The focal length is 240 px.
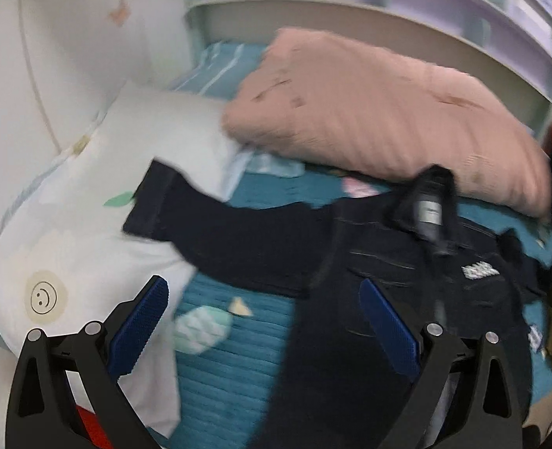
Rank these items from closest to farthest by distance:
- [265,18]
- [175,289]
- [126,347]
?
[126,347]
[175,289]
[265,18]

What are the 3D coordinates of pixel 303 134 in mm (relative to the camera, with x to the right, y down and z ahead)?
(54, -170, 433)

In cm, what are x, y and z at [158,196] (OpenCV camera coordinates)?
(-17.0, -3.9, 31.6)

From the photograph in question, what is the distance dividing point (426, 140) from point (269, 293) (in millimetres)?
409

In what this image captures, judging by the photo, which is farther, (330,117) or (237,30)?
(237,30)

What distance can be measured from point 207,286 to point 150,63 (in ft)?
2.351

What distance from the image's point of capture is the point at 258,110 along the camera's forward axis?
413 mm

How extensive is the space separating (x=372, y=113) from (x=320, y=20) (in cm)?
65.4

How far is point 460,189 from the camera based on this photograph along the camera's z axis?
434 millimetres

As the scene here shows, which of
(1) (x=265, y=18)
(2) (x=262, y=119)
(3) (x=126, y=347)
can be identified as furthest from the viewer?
(1) (x=265, y=18)

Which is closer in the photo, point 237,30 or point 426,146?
point 426,146

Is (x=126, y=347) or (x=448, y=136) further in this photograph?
(x=448, y=136)

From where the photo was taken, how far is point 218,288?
0.308 metres

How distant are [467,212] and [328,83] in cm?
42.1

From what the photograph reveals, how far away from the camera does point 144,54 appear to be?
51.9 cm

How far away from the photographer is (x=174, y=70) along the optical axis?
27.78 inches

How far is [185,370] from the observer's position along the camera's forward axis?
23.6cm

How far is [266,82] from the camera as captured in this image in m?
0.385

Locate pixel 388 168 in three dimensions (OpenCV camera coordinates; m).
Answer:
(0.234, -0.112, 0.448)

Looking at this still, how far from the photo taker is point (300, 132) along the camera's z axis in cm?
43.1

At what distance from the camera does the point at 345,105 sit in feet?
1.263

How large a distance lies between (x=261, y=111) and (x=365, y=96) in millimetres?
197

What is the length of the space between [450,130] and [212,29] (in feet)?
3.311
